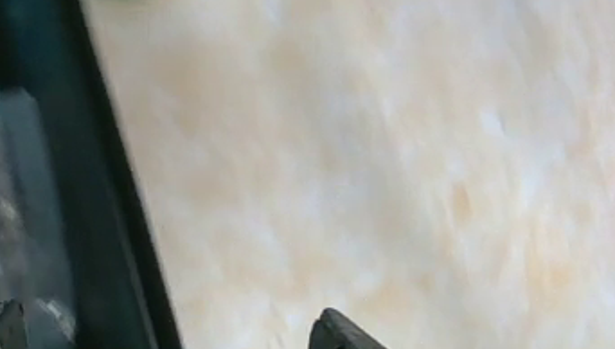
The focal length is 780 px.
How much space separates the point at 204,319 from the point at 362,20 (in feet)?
0.592

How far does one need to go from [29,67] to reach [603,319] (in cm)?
38.2

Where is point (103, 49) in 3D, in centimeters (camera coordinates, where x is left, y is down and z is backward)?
(9.0, -5.5, -33.5)

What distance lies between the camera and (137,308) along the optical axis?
242mm

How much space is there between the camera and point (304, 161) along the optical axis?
1.279 ft

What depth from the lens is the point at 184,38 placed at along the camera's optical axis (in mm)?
360

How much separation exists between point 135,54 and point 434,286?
20.0 centimetres

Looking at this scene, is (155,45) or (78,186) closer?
(78,186)

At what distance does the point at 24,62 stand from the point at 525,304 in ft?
1.045

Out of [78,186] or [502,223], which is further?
[502,223]

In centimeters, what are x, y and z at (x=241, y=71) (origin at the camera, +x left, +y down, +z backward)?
(3.3, -4.9, -37.6)

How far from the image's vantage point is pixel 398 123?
429 mm

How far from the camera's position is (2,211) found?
27.5 centimetres

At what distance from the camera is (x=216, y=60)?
36.9 cm

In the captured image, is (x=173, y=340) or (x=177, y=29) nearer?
(x=173, y=340)

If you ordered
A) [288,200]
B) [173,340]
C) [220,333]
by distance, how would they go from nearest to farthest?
[173,340] < [220,333] < [288,200]

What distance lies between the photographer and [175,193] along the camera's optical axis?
13.62 inches

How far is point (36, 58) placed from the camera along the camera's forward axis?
0.258 meters

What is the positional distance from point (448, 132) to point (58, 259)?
244mm

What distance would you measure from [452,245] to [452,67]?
0.099m

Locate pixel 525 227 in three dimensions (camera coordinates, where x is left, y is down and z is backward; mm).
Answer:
(-121, 31, -474)

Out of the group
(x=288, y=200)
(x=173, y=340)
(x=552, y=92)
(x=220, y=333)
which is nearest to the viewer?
(x=173, y=340)

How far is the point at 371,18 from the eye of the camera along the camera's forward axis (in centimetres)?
42.8
